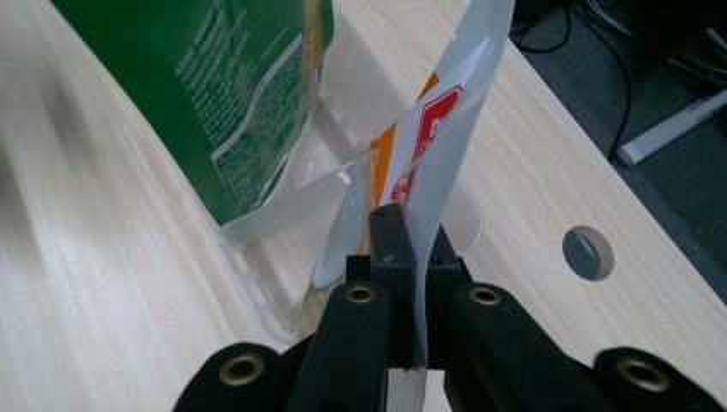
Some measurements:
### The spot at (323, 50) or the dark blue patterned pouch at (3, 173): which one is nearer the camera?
Not in frame.

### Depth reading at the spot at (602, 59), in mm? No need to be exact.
~1366 mm.

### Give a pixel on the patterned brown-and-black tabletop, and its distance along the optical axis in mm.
Patterned brown-and-black tabletop not found.

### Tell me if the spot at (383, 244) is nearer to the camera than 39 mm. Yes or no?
No.

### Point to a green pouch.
(213, 103)

